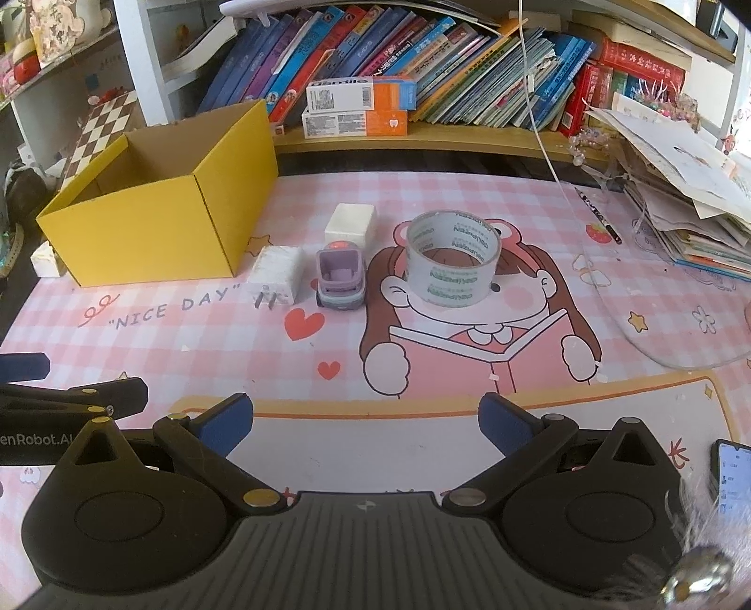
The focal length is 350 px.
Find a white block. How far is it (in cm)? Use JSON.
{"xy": [351, 224], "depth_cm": 32.4}
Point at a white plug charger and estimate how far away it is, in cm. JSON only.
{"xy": [276, 275], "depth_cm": 28.9}
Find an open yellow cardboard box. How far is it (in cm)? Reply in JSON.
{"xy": [155, 221], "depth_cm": 26.8}
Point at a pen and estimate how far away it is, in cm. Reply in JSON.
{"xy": [598, 213], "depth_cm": 37.3}
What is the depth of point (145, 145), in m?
0.40
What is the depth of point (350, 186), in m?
0.42
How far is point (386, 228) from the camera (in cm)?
36.3
